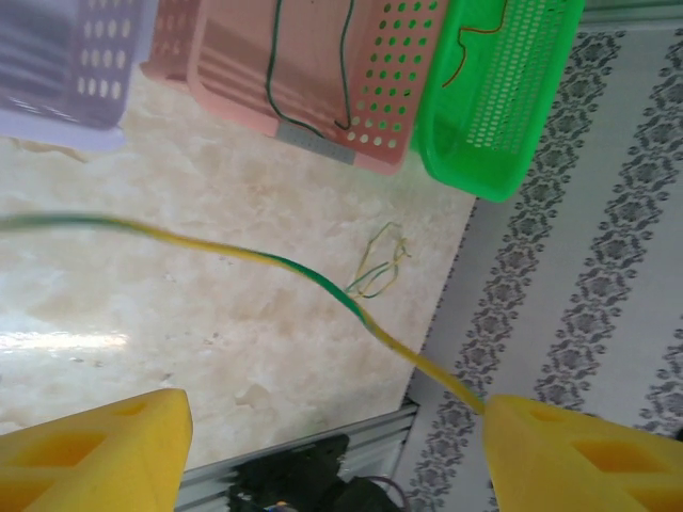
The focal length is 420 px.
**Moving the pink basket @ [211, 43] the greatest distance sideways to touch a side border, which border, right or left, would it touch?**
right

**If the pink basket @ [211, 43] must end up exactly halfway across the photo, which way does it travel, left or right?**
right

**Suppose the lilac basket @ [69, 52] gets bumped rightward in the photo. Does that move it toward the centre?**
yes

